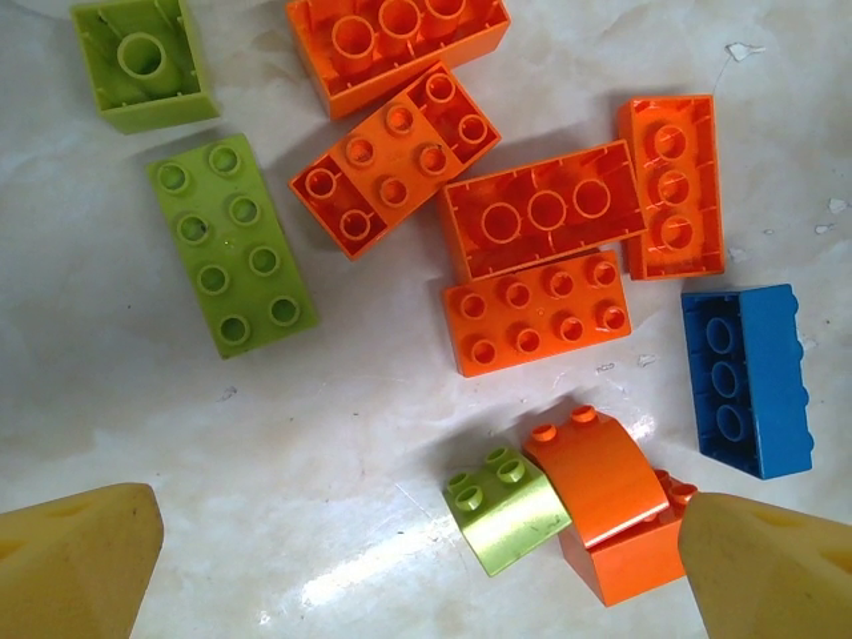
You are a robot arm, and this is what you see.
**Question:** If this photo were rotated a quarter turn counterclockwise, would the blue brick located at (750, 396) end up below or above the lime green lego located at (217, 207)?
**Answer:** above

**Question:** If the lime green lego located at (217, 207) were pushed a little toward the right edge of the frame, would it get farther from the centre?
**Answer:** no

